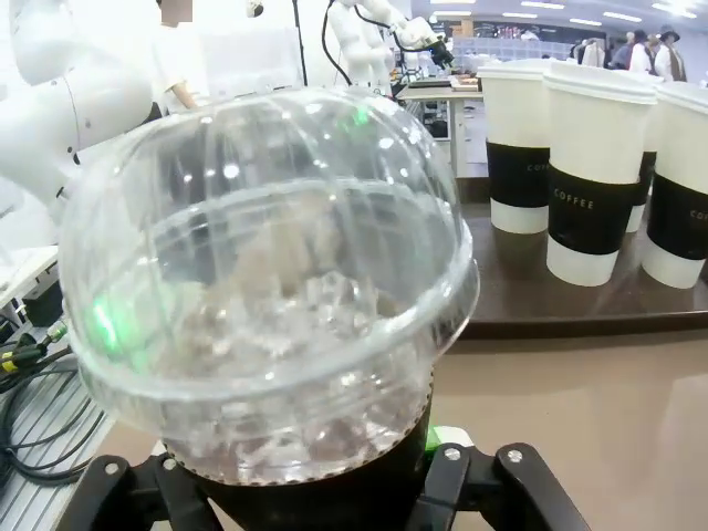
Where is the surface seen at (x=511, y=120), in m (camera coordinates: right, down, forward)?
(0.142, -0.140, 0.325)

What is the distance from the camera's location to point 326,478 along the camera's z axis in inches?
2.96

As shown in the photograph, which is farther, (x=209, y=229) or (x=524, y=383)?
(x=524, y=383)

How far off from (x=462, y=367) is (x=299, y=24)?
227.6cm

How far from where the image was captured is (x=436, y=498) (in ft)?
0.27

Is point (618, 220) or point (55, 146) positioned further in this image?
point (55, 146)

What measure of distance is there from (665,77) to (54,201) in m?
5.40

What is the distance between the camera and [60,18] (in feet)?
1.20

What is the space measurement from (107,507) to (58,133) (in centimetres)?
47.5

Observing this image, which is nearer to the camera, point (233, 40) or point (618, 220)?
point (618, 220)

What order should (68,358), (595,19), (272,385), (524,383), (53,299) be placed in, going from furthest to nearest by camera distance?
(595,19) → (53,299) → (68,358) → (524,383) → (272,385)

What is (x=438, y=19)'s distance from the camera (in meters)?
4.91

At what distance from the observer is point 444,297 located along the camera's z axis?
0.261 feet

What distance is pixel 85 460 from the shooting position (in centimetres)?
34.5

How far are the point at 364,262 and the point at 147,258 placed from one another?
0.147 feet

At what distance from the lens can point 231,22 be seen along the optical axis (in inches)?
74.33

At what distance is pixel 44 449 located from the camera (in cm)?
35.3

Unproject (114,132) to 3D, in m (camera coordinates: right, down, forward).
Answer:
(-0.315, -0.188, 0.437)

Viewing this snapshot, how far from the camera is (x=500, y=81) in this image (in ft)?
1.03

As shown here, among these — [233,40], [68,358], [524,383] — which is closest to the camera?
[524,383]

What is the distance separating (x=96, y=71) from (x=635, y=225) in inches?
26.57

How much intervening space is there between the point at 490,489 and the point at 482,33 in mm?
6304

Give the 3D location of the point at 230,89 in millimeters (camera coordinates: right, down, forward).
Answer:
(-657, -988, 1904)
